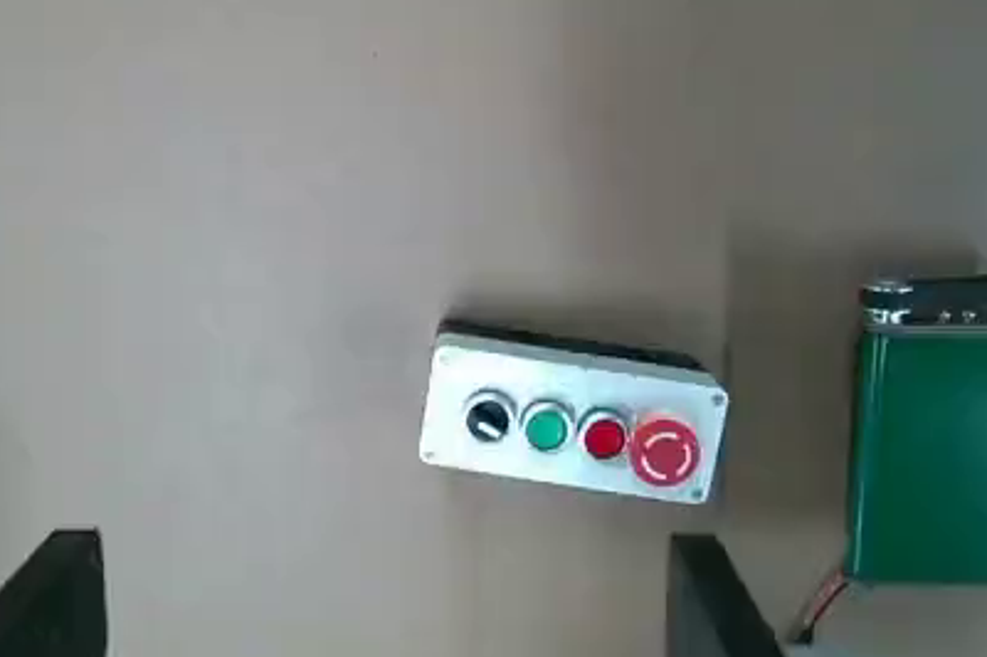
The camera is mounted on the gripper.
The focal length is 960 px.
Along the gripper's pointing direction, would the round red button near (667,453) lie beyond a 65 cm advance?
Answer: No.
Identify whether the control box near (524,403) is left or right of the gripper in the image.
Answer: In this image, the control box near (524,403) sits on the gripper's right.
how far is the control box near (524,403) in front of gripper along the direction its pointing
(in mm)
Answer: The fingertips would draw level with the control box near (524,403) after a forward move of 382 mm.
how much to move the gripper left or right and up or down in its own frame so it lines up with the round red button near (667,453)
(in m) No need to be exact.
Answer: In the tool frame, pointing the fingers straight at the round red button near (667,453) calls for a shift of 0.13 m to the right and 0.11 m down.
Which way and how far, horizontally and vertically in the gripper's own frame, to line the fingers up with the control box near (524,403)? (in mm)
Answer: The alignment correction needed for the control box near (524,403) in the gripper's frame is 48 mm to the right and 92 mm down.
